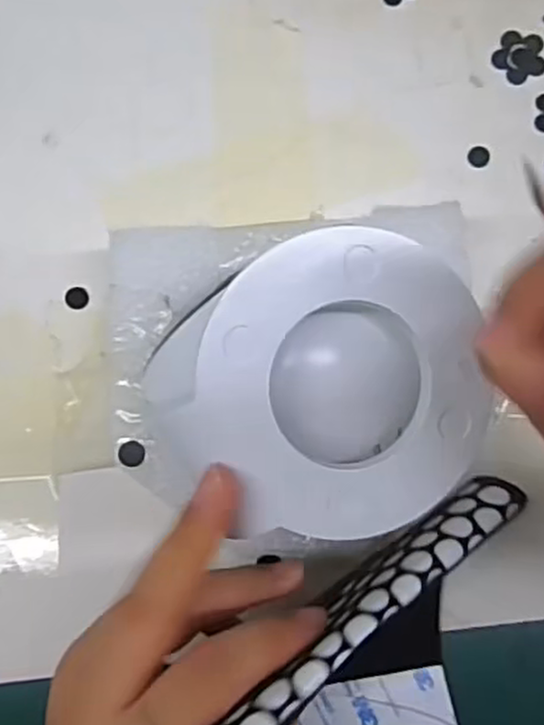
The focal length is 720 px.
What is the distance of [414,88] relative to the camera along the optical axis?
1.165 ft

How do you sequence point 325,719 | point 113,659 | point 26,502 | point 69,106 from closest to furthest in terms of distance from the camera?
point 113,659 → point 325,719 → point 26,502 → point 69,106

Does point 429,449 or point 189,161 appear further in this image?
point 189,161

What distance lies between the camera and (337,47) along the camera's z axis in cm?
35.8

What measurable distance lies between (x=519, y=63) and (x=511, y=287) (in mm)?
240

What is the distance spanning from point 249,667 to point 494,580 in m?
0.157

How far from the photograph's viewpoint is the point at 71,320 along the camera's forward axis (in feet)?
1.069

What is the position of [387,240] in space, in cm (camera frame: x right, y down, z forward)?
(3.2, -3.4, 20.1)

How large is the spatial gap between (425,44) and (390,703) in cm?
30.3

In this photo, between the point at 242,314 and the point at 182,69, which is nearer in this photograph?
the point at 242,314

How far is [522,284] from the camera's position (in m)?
0.166

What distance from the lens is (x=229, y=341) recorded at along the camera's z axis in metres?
0.192

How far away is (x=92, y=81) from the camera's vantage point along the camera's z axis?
0.349 metres

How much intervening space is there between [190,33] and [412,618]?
28.7 centimetres

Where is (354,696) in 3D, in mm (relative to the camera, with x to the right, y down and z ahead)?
(34, 135, 286)

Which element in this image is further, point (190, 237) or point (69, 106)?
point (69, 106)

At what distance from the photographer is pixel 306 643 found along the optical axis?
0.196 meters

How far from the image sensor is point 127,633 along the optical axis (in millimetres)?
191

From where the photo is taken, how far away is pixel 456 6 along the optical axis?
1.196 feet

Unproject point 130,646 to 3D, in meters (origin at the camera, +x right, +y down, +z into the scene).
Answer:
(-0.038, 0.076, 0.190)

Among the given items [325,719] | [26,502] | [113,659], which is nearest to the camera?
[113,659]

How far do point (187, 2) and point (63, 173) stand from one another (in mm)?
103

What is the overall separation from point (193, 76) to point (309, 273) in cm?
19.8
